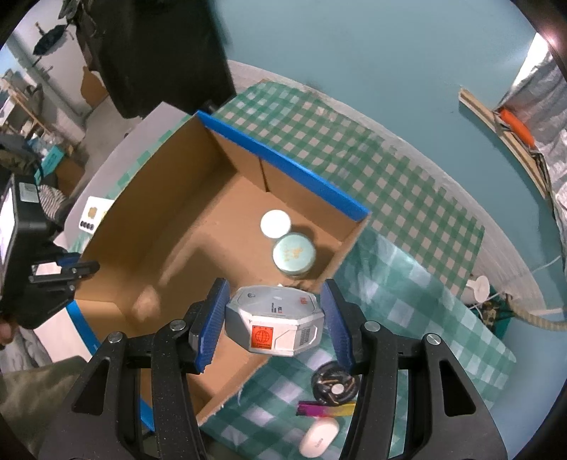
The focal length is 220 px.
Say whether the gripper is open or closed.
The gripper is partly open, with its fingers closed around an object.

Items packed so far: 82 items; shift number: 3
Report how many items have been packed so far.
82 items

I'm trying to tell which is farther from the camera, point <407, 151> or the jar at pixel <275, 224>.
point <407, 151>

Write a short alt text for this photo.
A gripper holds a pale, many-sided container over an open cardboard box on a table with a checked cloth.

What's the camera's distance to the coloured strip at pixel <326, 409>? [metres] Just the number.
0.200

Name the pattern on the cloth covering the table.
Green and white checks

